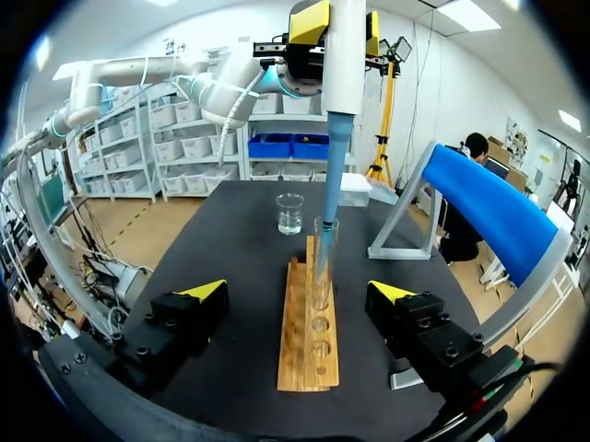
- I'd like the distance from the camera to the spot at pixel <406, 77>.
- around 1709 millimetres
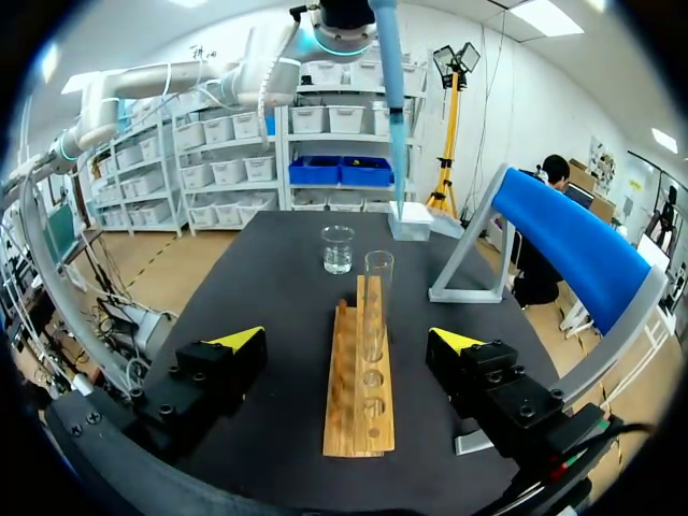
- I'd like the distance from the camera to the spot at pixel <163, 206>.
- around 2158 millimetres
